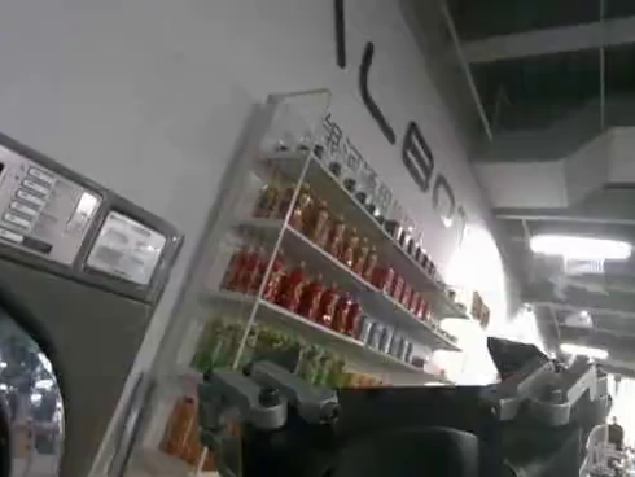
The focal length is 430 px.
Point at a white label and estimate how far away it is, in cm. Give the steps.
Location: (128, 248)
Opposite edges: (97, 236), (157, 263)
Apparent span = sqrt((157 - 97)^2 + (263 - 236)^2) = 66 px
Physical span ≈ 10.1 cm
Distance = focal length * physical span / apparent span = 430 * 10.1 / 66 = 65.8 cm
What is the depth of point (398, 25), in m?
3.176
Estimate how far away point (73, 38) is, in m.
1.306
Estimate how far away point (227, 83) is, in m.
1.835
